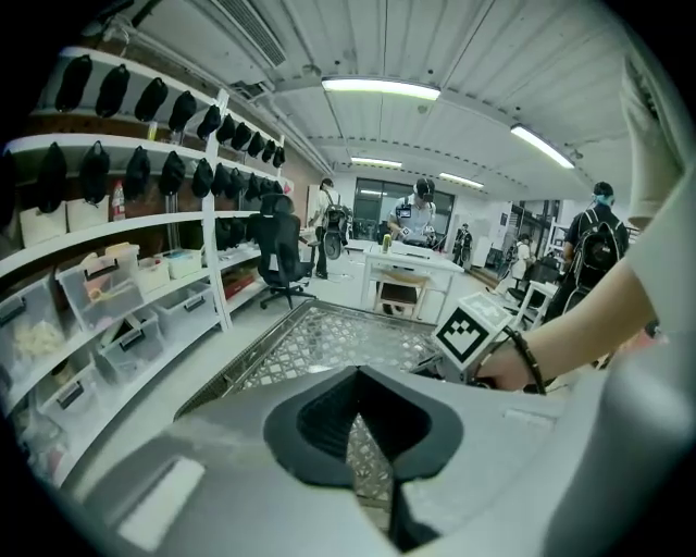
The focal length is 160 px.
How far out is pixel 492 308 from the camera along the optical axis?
174 millimetres

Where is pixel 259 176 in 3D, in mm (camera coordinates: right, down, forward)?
(-943, -1078, 1335)

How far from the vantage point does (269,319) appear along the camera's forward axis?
154.2 cm

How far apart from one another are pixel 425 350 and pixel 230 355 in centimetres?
136.2

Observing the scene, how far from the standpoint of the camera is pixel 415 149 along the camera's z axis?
2.849 metres

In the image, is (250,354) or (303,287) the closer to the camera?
(250,354)

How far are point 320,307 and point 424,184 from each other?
1341 millimetres

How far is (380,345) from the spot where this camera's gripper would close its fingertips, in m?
0.428

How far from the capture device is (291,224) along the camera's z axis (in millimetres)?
1299

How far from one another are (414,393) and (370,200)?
17.779 feet

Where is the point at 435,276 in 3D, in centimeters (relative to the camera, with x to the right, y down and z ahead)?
(71.1, -6.4, 133.8)

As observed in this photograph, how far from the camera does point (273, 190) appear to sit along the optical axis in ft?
5.039

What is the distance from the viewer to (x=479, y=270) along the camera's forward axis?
13.698 ft

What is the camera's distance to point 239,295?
1.542 metres

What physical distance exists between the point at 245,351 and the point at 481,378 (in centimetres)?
50.3

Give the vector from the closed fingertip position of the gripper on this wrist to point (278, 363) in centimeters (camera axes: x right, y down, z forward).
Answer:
(-20.4, 15.6, 27.4)

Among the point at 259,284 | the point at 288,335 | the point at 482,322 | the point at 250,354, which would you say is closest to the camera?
the point at 482,322

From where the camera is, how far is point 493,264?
4.461m

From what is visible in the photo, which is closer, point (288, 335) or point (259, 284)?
point (288, 335)

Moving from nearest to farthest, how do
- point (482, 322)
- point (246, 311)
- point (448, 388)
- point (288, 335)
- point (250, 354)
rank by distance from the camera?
1. point (448, 388)
2. point (482, 322)
3. point (250, 354)
4. point (288, 335)
5. point (246, 311)

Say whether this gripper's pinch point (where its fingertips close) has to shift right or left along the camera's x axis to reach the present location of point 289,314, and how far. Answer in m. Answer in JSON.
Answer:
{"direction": "left", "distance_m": 0.243}

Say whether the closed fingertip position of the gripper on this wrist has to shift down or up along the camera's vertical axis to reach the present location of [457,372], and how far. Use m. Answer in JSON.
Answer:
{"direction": "down", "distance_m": 0.058}

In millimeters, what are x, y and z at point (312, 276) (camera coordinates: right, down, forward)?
(-703, -125, 2758)

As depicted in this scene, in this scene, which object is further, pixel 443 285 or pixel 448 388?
pixel 443 285

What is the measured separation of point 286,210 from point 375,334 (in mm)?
1266

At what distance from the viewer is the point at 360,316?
0.643 m

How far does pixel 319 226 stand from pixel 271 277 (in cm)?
127.0
